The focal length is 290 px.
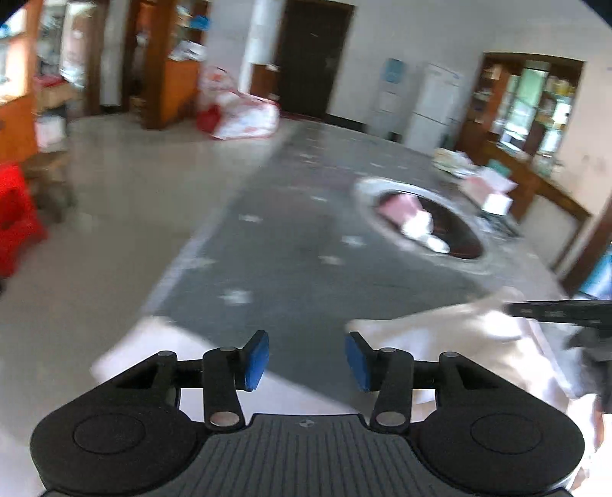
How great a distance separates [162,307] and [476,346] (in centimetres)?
28.1

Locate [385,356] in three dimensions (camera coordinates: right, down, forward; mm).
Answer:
(29, 33, 101)

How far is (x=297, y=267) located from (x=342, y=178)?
0.217 m

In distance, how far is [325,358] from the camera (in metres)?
0.204

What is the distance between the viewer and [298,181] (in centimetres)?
39.0

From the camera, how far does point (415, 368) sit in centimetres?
9.1

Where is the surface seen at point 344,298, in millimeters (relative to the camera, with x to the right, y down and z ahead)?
(32, 26, 250)

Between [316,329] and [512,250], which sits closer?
[316,329]

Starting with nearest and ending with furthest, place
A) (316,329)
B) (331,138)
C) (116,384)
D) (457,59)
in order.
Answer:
(116,384)
(316,329)
(331,138)
(457,59)

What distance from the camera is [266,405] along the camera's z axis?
17.0cm

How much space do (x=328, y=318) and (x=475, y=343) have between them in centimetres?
14.7

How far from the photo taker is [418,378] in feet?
0.297

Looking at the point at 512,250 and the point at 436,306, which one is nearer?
the point at 436,306

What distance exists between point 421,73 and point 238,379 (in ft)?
11.921

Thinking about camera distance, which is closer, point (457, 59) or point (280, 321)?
point (280, 321)

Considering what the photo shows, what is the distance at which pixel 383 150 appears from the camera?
56.8 centimetres

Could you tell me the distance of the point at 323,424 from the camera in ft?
0.192

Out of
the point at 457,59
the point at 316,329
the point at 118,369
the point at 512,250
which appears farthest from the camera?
the point at 457,59

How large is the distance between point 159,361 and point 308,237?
0.760 feet

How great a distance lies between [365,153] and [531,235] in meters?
0.390

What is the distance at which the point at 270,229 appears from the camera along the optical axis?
0.300 m

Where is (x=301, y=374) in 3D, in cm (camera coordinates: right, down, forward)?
(-0.5, 7.5, 19.2)

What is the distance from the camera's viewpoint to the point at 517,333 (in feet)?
0.812
